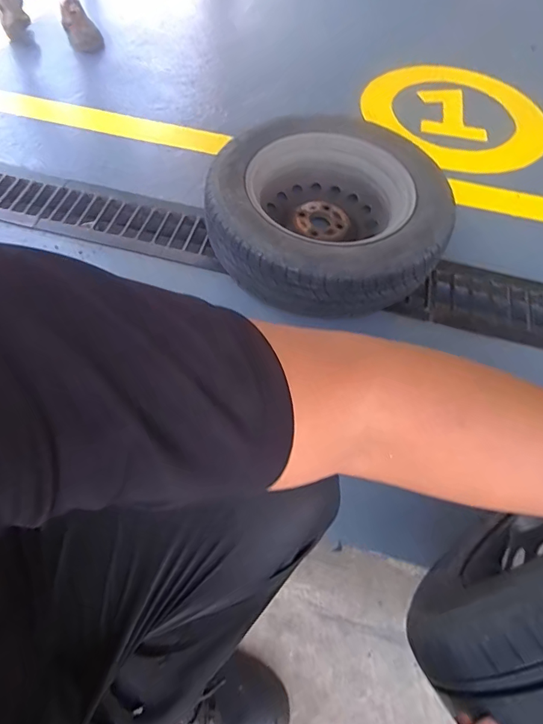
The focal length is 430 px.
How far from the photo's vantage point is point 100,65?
1.411 m

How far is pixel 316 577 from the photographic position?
30.56 inches

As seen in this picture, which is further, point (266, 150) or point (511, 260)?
point (511, 260)

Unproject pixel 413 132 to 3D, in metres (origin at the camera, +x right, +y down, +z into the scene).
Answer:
(0.453, -0.746, 1.347)

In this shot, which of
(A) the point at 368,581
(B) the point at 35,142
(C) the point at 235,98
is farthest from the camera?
(C) the point at 235,98

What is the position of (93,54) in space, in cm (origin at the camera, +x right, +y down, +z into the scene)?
(-66.5, -115.5, 142.8)

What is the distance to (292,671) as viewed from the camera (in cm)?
70.4

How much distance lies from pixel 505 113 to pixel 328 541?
1399 mm

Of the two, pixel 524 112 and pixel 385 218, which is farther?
pixel 524 112

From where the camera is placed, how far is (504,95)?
1401 millimetres

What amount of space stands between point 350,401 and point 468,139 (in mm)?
1456

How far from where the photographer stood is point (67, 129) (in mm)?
1265

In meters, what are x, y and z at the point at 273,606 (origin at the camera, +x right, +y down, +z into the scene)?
(-0.003, 0.382, 0.749)

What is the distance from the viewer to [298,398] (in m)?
0.196

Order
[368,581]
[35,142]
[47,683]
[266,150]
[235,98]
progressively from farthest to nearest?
1. [235,98]
2. [35,142]
3. [266,150]
4. [368,581]
5. [47,683]

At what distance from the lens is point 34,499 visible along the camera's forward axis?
0.150m

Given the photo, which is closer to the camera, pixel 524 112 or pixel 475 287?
pixel 475 287

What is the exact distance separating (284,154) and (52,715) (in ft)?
3.542

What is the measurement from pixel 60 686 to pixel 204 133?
1315mm

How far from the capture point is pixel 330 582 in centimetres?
77.3

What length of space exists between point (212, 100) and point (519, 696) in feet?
5.129

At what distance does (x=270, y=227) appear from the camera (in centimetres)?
86.7

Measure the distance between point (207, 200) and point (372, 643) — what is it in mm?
864
